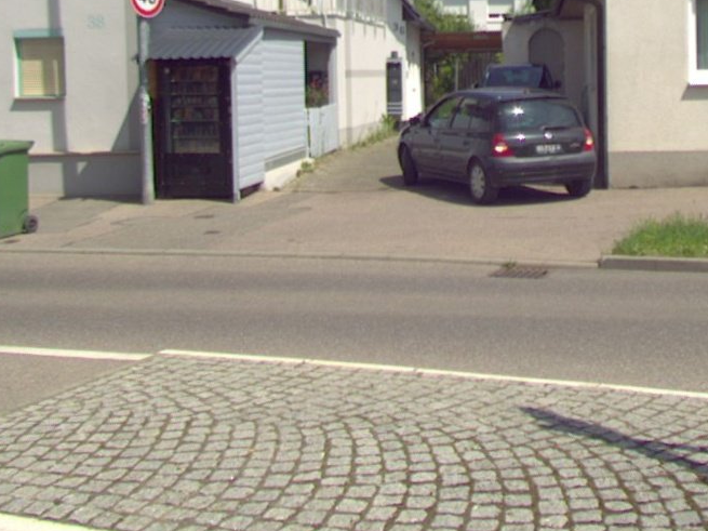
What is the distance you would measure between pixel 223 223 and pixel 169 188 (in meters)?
2.10

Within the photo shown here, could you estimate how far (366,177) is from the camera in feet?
56.8

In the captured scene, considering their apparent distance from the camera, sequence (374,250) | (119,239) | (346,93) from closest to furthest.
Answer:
1. (374,250)
2. (119,239)
3. (346,93)

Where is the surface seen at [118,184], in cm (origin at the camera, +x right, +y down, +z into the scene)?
(-336, -114, 1568)

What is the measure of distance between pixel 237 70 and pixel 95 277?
4.93m

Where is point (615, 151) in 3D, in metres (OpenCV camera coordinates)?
(3.61, -1.50, 14.59)

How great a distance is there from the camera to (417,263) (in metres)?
9.96

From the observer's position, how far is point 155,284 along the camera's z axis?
380 inches

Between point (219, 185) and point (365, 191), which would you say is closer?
point (219, 185)

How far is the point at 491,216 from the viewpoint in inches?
511

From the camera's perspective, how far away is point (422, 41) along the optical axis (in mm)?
31793

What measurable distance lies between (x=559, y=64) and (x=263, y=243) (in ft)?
51.8

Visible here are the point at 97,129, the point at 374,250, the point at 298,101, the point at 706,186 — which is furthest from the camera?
the point at 298,101

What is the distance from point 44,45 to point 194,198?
337 centimetres

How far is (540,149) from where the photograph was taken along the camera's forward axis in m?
13.5

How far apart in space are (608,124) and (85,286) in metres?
7.81

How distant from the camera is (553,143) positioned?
44.0ft

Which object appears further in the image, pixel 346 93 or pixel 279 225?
pixel 346 93

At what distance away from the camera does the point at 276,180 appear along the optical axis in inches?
633

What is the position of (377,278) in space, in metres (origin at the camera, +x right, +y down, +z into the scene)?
(0.21, 0.10, 9.38)

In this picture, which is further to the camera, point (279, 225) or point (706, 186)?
point (706, 186)

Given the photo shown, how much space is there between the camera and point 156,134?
596 inches

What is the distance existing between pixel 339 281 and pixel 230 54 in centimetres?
591
